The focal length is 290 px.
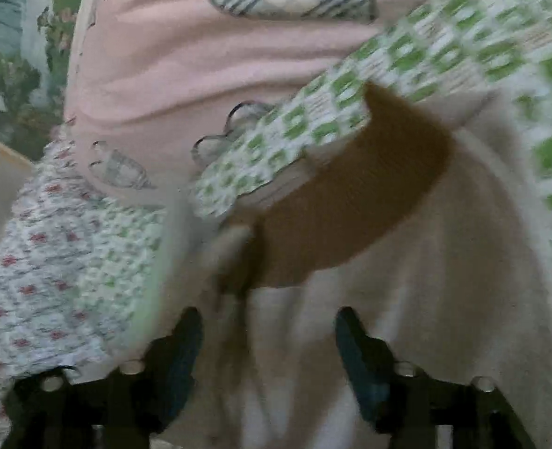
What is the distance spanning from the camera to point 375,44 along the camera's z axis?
26.6cm

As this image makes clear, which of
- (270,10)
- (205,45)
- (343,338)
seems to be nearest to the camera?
(343,338)

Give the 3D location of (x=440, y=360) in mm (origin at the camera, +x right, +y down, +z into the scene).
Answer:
(81, 65, 112)

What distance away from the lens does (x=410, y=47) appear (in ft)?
0.74

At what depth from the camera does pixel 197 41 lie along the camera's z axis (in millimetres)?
322

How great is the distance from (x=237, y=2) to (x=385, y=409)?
38.9 cm

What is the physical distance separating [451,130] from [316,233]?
13.6 cm

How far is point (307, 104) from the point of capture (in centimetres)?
33.4

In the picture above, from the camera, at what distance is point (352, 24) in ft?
0.91

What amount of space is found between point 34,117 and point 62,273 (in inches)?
30.10

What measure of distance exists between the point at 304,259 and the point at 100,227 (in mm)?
742

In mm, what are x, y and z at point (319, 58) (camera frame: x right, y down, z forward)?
(58, -216, 327)

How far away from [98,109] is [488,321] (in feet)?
2.02

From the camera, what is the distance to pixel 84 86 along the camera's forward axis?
16.38 inches

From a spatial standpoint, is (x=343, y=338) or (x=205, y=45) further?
(x=205, y=45)

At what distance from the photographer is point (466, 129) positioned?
0.14m

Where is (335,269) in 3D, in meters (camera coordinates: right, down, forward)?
(0.045, 0.033, 0.212)

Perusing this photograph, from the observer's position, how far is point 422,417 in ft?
0.17

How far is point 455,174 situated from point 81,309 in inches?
34.86

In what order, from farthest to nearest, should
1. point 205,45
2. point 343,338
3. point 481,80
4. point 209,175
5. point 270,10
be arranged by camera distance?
point 209,175, point 205,45, point 270,10, point 481,80, point 343,338

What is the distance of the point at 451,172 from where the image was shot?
14.8 cm

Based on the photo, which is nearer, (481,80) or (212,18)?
(481,80)

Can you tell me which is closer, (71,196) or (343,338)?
(343,338)
